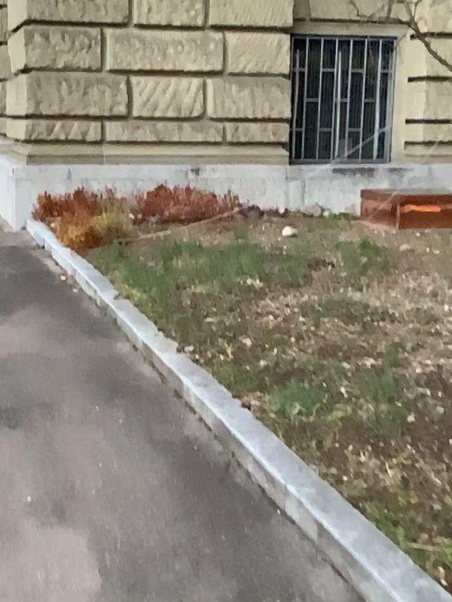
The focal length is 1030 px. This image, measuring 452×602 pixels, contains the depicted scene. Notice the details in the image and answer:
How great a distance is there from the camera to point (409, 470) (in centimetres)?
382

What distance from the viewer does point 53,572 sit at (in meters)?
3.17

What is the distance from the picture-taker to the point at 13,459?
13.5 ft

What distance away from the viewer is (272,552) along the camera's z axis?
11.0 ft

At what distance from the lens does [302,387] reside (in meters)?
4.74

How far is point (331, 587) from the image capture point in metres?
3.12

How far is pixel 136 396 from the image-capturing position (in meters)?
4.95
